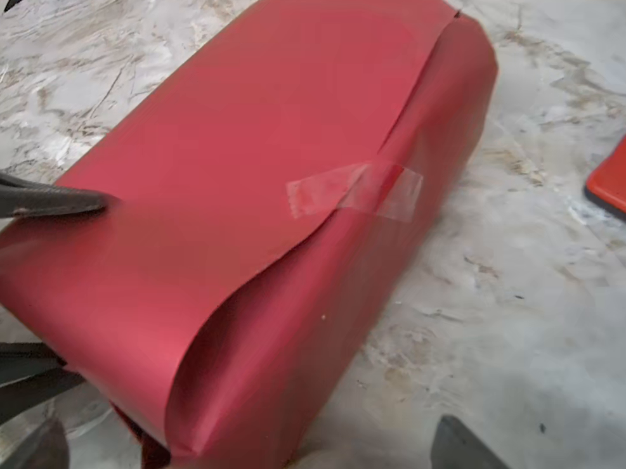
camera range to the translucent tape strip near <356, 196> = 15 cm.
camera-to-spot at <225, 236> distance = 14 cm.
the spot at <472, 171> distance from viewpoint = 25 cm.
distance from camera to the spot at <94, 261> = 14 cm.
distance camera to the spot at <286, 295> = 13 cm.
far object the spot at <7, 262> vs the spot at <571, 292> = The spot at <571, 292>.
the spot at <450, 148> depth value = 20 cm.
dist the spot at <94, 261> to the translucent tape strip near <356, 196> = 9 cm.
